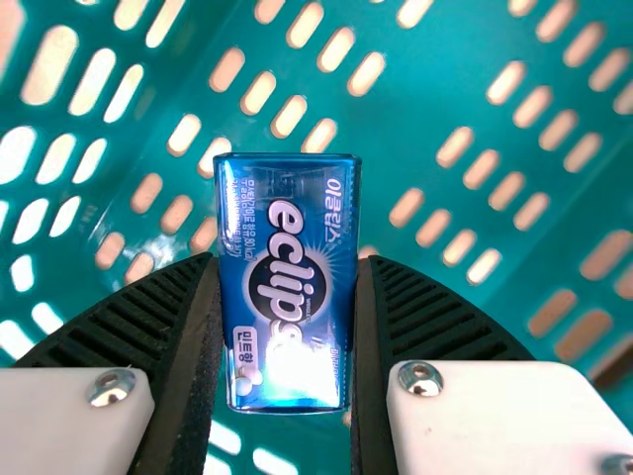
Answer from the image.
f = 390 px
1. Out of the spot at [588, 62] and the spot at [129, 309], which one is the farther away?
The spot at [588, 62].
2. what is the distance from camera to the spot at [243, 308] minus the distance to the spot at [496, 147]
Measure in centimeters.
-8.3 cm.
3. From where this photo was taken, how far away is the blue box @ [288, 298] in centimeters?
11.0 cm.
